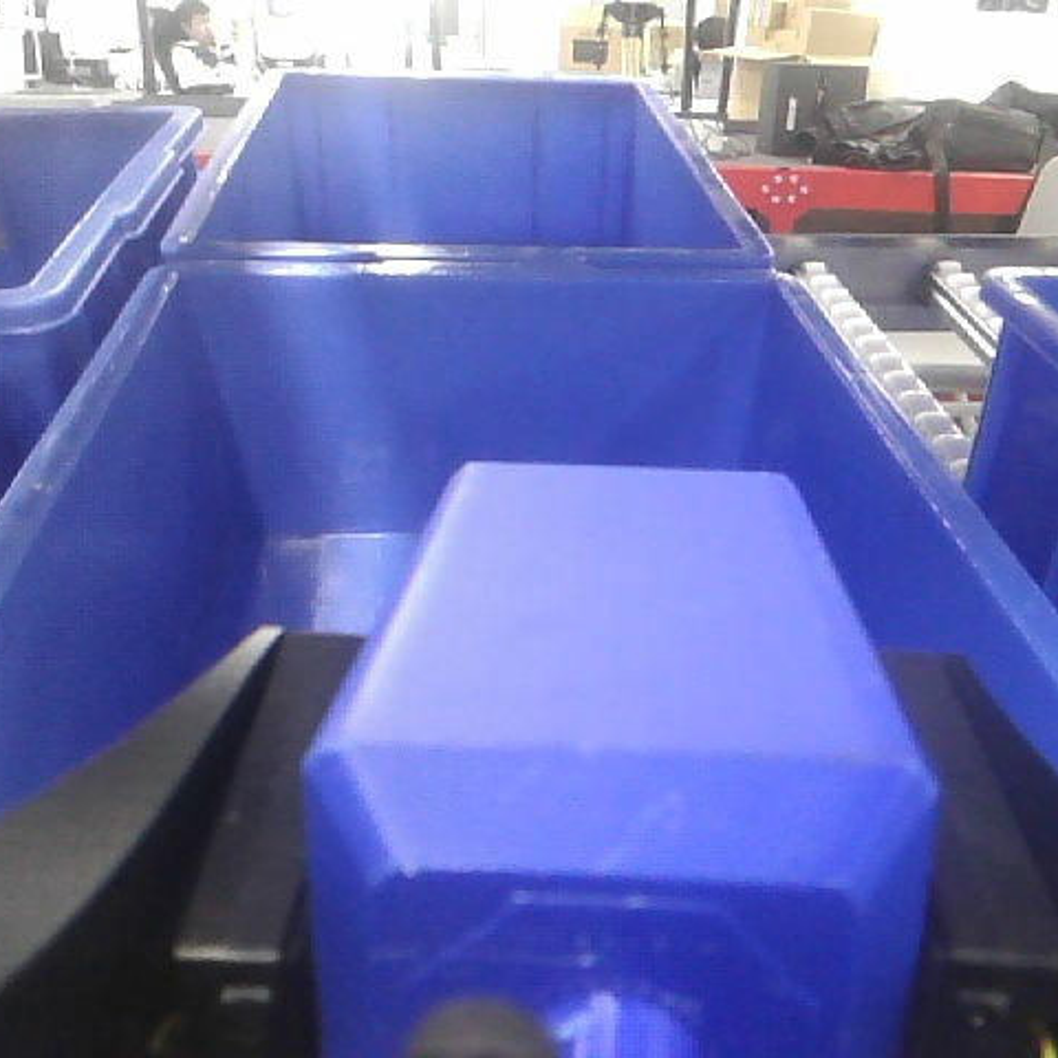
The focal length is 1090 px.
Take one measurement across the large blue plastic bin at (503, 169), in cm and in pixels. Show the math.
Physical span ≈ 33.5 cm
Opposite edges: (211, 165), (716, 172)
Span in the image = √((716 − 211)² + (172 − 165)²) = 505 px
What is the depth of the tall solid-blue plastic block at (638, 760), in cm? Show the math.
Physical span ≈ 4.1 cm
Opposite edges: (309, 760), (920, 760)
Span in the image = 920 − 309 = 611 px
Distance from the camera = focal length × physical span / span in the image = 1090 × 4.1 / 611 = 7.3 cm
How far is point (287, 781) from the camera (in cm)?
9.3
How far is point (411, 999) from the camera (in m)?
0.07
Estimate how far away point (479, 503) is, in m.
0.11
